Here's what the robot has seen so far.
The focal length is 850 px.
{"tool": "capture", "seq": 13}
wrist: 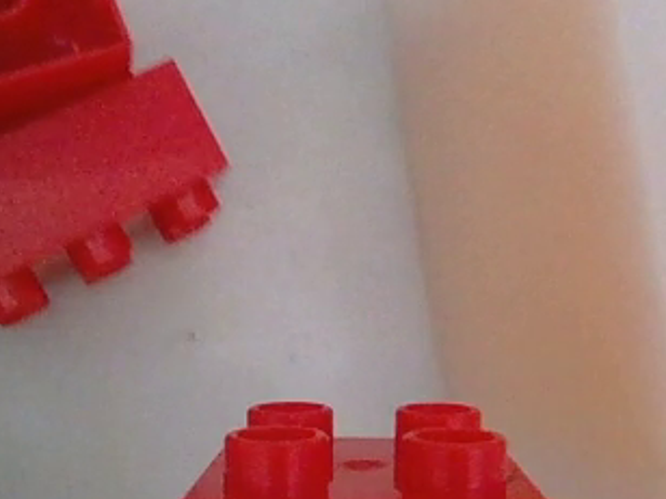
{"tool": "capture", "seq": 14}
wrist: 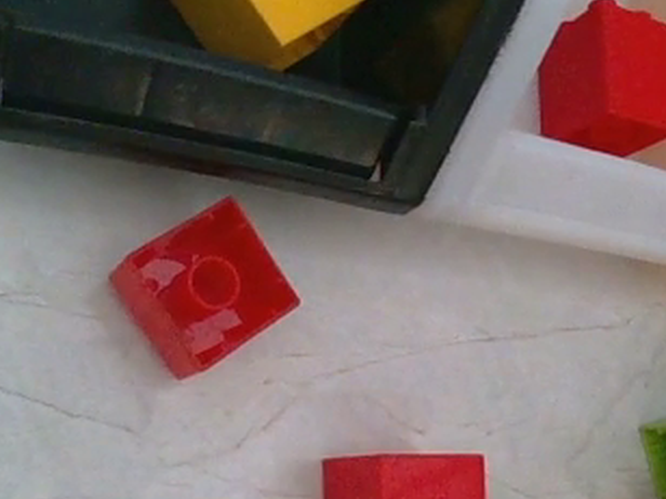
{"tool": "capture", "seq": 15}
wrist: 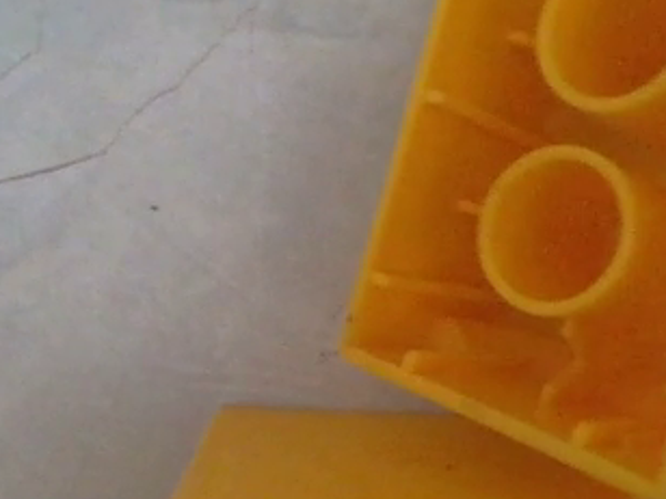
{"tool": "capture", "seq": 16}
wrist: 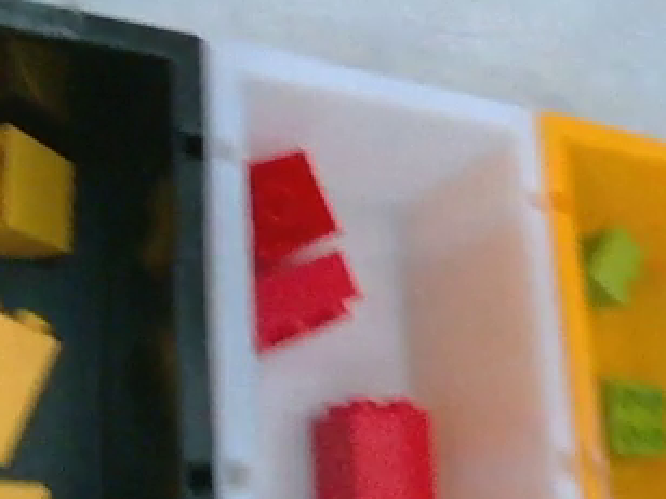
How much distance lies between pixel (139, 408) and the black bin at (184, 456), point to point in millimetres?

42 mm.

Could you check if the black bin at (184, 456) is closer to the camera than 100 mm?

Nope.

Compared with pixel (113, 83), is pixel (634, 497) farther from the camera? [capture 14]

Yep.

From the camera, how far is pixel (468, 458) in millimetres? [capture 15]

75 mm.

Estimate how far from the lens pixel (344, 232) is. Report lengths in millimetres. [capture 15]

90 mm.

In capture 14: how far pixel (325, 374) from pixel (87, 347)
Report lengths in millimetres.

65 mm.

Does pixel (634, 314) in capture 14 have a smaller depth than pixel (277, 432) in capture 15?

Nope.

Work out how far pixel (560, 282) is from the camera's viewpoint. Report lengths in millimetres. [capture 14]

281 mm.

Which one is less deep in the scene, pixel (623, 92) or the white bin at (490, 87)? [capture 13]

Pixel (623, 92).

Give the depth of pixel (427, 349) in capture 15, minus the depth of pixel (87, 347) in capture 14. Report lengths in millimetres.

-131 mm.

